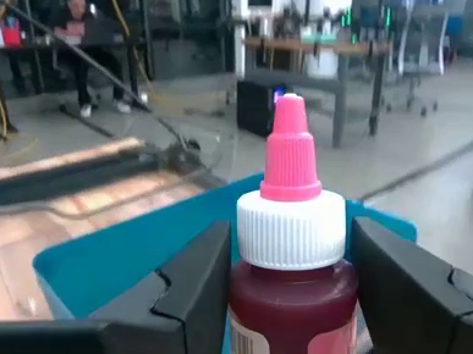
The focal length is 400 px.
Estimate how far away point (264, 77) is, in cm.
352.1
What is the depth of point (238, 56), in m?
4.861
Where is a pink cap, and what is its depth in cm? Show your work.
Location: (292, 183)
Opposite edges: (291, 94), (291, 200)
Size in the image = 200 - 94 = 106 px
Physical size ≈ 2.6 cm
Distance = focal length · physical size / size in the image = 400 · 2.6 / 106 = 9.8 cm
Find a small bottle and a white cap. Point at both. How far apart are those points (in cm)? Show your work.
Small bottle: pixel (292, 292), depth ≈ 9.0 cm
White cap: pixel (290, 231), depth ≈ 8.8 cm
Offset across the image ≈ 1.4 cm
Depth offset = 9.0 - 8.8 = 0.2 cm
Distance = √(offset across the image² + depth offset²) = √(1.4² + 0.2²) = 1.4 cm
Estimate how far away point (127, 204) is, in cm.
51.0
